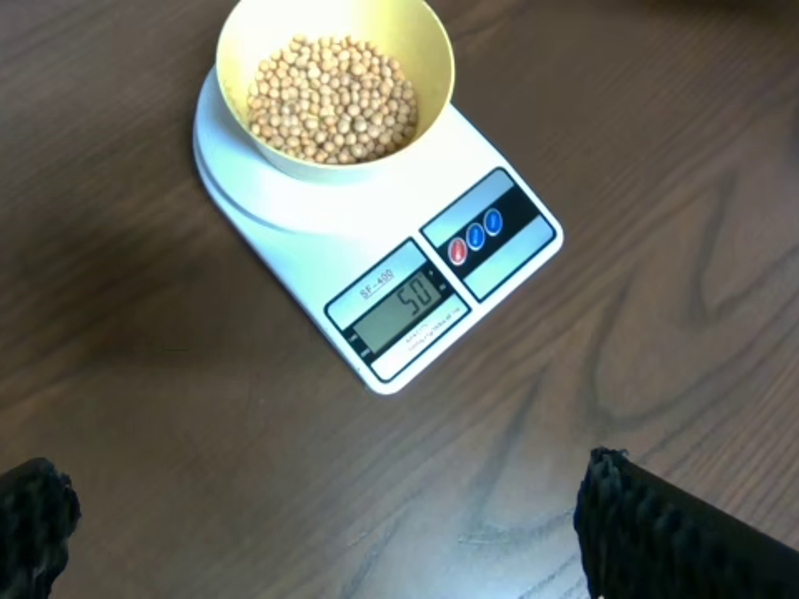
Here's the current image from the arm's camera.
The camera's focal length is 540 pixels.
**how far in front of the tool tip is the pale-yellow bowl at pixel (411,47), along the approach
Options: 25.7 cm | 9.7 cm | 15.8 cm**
25.7 cm

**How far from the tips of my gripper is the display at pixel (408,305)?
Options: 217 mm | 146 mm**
217 mm

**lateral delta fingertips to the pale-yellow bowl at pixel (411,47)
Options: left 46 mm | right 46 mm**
right 46 mm

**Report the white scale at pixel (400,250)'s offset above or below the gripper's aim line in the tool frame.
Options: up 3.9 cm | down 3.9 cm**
down 3.9 cm

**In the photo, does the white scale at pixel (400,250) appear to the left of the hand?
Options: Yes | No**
No

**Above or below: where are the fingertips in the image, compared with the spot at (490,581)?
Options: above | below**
above

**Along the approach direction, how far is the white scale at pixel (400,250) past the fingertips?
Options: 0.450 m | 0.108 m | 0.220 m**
0.220 m

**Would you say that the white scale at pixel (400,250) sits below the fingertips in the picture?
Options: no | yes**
no

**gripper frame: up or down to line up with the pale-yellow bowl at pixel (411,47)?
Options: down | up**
up

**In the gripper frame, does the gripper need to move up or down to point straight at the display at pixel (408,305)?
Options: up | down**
down

